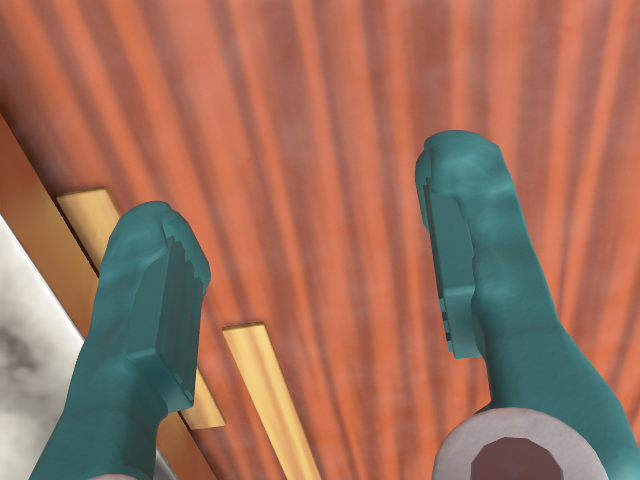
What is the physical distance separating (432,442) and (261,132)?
15.29 inches

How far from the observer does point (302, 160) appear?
38.6 cm

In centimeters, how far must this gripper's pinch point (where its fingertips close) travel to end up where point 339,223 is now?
29.7

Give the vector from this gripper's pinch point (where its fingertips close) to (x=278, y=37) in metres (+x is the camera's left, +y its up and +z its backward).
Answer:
(0.021, 0.110, -0.211)

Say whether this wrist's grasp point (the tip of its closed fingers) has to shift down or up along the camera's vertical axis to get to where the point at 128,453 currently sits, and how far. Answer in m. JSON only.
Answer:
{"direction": "down", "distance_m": 0.036}

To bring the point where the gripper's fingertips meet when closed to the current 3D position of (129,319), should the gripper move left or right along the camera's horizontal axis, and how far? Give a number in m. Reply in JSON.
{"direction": "left", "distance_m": 0.029}

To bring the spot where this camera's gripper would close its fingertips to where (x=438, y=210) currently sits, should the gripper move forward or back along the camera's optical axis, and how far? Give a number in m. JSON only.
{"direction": "back", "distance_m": 0.023}

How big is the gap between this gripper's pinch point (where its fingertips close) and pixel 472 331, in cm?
4.6

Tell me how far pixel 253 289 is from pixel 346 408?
6.95 inches

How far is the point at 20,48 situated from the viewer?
335mm

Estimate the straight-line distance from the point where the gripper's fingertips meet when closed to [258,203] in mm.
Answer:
288

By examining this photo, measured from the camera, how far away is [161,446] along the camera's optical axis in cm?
47.9

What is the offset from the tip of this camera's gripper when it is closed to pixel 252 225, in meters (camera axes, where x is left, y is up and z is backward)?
(0.045, 0.005, -0.296)

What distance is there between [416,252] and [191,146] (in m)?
0.180

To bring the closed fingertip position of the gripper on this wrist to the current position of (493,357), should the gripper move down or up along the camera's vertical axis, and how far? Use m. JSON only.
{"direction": "down", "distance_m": 0.021}

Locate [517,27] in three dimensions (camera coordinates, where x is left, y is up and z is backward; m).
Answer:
(-0.112, 0.120, -0.333)

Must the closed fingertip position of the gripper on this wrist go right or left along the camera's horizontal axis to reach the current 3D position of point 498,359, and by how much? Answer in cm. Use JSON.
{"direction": "right", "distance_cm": 2.6}

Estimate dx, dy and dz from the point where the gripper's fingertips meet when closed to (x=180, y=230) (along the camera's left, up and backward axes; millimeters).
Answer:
(25, -3, 6)

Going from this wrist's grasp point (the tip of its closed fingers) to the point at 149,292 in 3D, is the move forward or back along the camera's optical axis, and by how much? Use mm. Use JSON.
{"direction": "back", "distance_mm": 20}

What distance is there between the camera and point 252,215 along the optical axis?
414 mm
